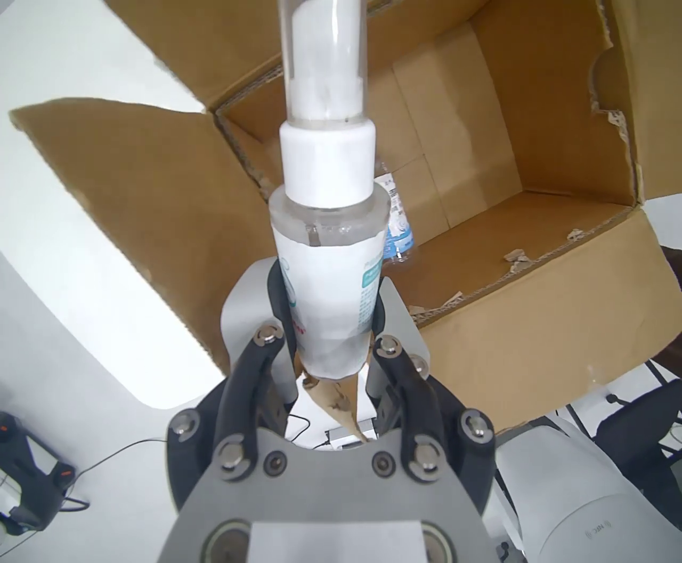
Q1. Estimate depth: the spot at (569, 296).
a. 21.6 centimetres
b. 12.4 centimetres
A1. a

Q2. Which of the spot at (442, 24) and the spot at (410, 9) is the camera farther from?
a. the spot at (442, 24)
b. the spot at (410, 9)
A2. a

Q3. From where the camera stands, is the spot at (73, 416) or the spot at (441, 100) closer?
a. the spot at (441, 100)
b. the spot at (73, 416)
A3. a

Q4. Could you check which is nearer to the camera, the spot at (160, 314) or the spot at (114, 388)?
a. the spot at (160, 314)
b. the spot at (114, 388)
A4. a

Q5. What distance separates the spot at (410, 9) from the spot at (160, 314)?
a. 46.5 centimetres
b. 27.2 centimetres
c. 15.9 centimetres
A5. a

